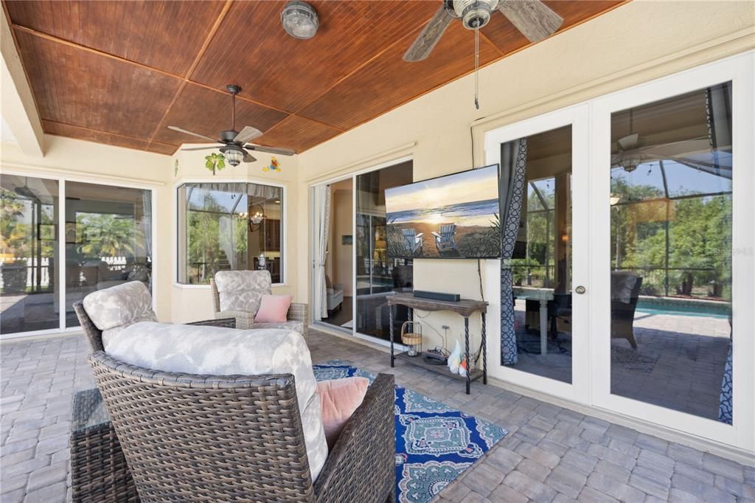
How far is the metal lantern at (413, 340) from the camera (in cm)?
367.0
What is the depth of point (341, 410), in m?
1.29
